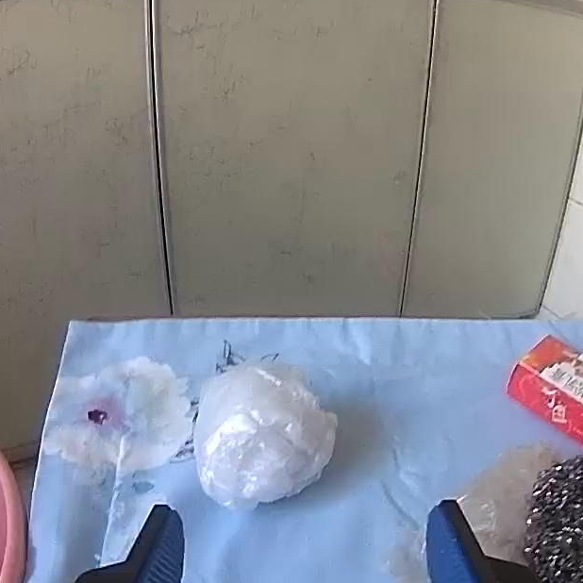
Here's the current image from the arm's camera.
Prompt: If I'm looking through this camera, how far away is the plastic bag at pixel x=263, y=439? A rough figure will do. Reply in plain English.
Response: 9 inches from the camera.

Prompt: how wide is the plastic bag at pixel x=263, y=439, more than 6 inches? (yes/no)
Response: no

